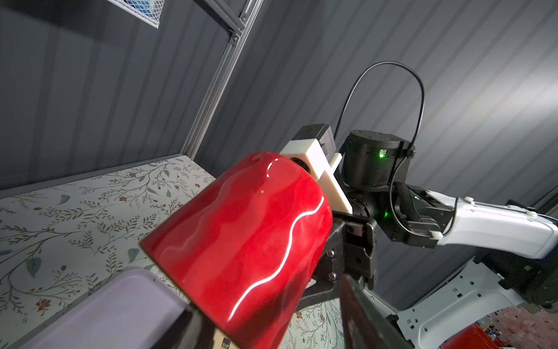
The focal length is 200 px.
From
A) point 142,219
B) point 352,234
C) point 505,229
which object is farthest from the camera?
point 142,219

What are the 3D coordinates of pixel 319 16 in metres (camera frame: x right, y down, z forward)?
(0.120, -0.439, 0.582)

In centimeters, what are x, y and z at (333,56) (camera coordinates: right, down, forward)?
(16.5, -33.5, 59.7)

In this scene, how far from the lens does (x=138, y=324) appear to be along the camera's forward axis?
0.969 ft

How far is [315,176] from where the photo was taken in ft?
0.53

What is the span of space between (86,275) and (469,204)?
587 mm

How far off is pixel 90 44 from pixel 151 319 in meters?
0.44

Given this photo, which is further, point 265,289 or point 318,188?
point 318,188

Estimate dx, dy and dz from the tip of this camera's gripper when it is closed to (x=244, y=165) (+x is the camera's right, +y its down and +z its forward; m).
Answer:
(-0.019, -0.056, 0.017)

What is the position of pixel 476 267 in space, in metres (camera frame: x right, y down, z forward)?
(0.357, 0.158, 0.354)

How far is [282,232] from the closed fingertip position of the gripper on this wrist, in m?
0.03

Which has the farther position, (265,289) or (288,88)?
(288,88)

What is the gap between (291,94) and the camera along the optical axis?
2.137 ft

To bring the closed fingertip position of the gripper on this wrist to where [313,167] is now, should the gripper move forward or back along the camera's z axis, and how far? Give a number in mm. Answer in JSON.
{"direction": "forward", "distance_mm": 66}

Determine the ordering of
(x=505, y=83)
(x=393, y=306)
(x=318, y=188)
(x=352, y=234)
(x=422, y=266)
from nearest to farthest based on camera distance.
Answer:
1. (x=318, y=188)
2. (x=352, y=234)
3. (x=505, y=83)
4. (x=422, y=266)
5. (x=393, y=306)

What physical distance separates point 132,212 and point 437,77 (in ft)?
2.77

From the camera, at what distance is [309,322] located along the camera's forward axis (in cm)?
47.5

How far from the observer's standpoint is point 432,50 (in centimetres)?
53.6

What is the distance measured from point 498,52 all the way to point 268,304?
2.592 ft

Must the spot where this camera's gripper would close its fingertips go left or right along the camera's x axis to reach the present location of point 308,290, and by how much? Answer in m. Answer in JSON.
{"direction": "right", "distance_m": 0.025}

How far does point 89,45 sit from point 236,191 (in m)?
0.45

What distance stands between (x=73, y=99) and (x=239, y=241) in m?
0.49

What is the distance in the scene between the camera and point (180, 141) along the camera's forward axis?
0.73 meters

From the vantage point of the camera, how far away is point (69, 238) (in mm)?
332

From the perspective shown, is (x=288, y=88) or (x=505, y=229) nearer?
(x=505, y=229)

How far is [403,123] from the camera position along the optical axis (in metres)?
0.59

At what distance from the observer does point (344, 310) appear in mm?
85
